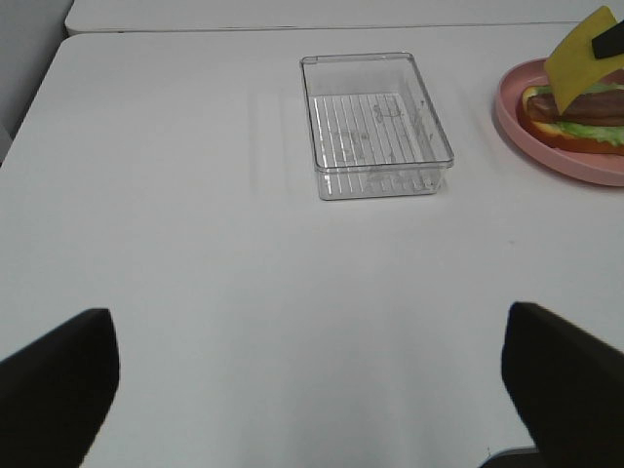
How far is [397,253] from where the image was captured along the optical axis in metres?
0.439

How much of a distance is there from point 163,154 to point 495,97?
38.0 cm

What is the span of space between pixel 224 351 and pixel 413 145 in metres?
0.302

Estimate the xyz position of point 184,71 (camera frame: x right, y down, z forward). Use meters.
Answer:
(-0.161, -0.181, 0.622)

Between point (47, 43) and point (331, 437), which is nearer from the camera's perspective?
point (331, 437)

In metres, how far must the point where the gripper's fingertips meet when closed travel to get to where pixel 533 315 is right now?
0.052

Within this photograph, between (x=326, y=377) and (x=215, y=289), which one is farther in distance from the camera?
(x=215, y=289)

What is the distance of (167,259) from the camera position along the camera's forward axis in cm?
43.2

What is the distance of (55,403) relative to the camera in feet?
0.306

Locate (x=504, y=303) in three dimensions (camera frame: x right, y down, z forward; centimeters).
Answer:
(16.3, 7.7, 40.6)

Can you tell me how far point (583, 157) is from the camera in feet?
1.702

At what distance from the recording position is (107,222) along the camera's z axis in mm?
458

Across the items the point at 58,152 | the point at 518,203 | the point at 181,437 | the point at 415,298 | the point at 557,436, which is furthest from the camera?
the point at 58,152

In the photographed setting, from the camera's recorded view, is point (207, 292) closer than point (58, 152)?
Yes

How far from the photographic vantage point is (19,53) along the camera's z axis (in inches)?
23.41

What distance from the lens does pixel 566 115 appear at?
0.524m

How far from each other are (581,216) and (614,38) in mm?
165

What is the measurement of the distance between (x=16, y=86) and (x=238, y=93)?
266 millimetres

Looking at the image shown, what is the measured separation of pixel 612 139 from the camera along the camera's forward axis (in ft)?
1.674

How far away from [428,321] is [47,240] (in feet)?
1.138

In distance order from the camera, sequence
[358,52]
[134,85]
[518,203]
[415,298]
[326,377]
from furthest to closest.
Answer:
1. [358,52]
2. [134,85]
3. [518,203]
4. [415,298]
5. [326,377]

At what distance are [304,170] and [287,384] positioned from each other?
229mm

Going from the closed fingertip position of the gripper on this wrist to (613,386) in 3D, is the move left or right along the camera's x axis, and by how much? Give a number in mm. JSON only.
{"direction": "right", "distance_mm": 52}

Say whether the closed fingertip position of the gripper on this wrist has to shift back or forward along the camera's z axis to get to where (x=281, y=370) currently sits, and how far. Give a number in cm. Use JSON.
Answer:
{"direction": "forward", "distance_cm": 24.5}

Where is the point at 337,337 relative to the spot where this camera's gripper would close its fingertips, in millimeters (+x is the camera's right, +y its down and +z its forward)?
(22, 68, 262)

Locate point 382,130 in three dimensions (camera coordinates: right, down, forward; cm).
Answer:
(8.4, -9.4, 55.2)

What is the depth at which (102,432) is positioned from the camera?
13.22 inches
